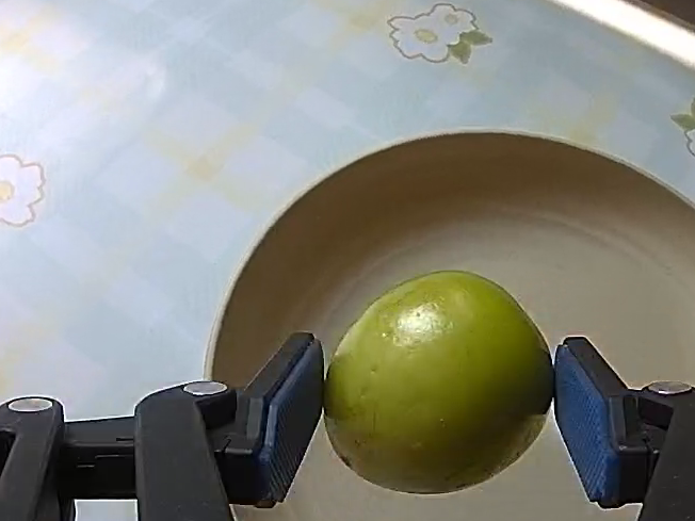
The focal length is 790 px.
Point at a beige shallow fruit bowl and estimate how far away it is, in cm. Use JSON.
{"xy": [605, 253], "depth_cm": 28.5}
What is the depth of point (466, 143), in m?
0.28
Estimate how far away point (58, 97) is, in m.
0.28
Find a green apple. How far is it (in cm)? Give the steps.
Pixel: (439, 383)
Edges: (355, 470), (519, 305)
Apparent span = sqrt((519 - 355)^2 + (470 - 305)^2) = 233 px
Physical span: about 4.4 cm
Depth = focal length * physical span / apparent span = 790 * 4.4 / 233 = 14.9 cm
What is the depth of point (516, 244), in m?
0.28
